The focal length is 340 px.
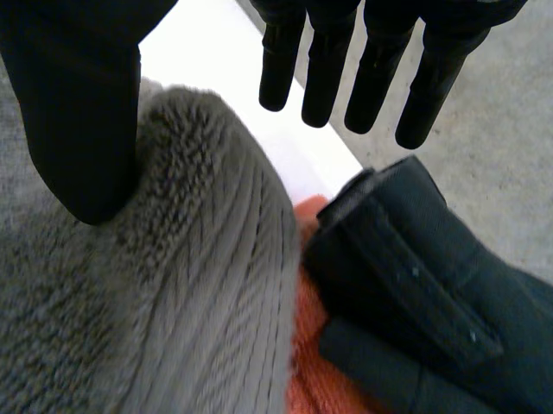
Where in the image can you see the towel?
(173, 285)

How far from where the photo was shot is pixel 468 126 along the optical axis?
42.7 centimetres

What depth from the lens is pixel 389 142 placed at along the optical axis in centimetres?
48.1

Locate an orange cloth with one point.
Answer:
(310,379)

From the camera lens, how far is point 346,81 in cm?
49.1

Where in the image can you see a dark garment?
(415, 285)

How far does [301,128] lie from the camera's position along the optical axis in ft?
1.357

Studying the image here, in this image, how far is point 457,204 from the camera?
45.7 centimetres

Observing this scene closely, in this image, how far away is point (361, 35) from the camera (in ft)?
1.517
